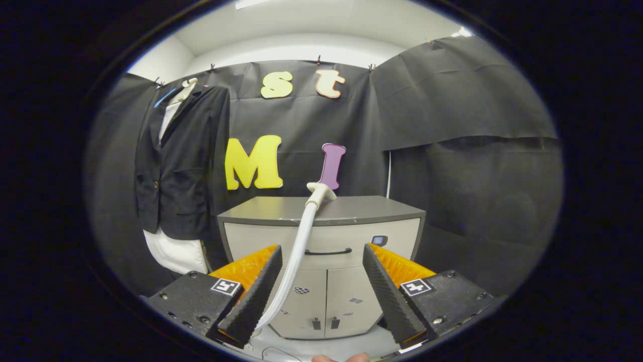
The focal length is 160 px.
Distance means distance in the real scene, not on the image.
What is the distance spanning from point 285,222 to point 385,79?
1.05 metres

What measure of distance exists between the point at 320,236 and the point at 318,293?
222 mm

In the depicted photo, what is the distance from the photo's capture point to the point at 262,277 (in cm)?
8.3

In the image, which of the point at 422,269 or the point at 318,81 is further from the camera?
the point at 318,81

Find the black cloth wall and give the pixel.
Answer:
(467, 151)

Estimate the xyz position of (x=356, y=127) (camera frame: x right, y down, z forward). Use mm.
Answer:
(188, -401, 943)

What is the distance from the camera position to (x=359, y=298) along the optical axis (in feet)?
1.23

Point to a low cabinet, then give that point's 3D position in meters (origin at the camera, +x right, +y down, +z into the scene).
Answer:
[321, 271], at (-0.011, 0.253, 0.349)

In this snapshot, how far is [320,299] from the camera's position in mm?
357

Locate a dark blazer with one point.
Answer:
(181, 166)

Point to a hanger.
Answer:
(190,82)

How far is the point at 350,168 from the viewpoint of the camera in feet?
3.24

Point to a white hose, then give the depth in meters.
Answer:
[294, 261], 0.272 meters

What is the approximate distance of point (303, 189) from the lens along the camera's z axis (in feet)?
2.98

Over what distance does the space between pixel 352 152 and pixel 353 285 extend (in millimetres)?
825

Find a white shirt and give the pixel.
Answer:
[176,254]

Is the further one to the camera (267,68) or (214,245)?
(267,68)

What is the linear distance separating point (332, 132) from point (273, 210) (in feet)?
2.23

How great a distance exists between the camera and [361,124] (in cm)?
93.6

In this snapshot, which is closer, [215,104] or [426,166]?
[215,104]

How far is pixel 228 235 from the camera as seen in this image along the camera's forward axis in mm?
321

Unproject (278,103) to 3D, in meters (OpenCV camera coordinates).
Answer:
(-0.281, -0.537, 0.806)

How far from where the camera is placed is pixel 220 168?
424 mm
